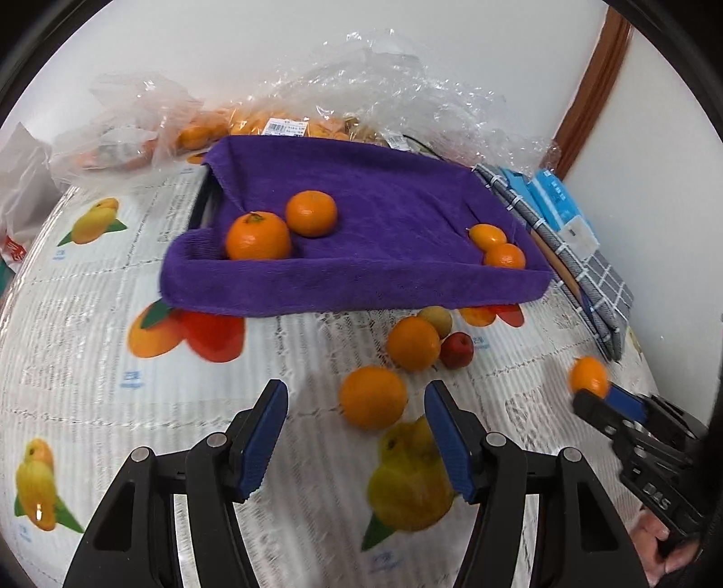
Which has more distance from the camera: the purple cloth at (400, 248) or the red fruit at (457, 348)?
the purple cloth
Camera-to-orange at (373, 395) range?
about 13.2 cm
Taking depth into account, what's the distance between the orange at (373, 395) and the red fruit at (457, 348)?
about 7.3 cm
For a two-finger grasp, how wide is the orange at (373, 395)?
about 3.4 cm
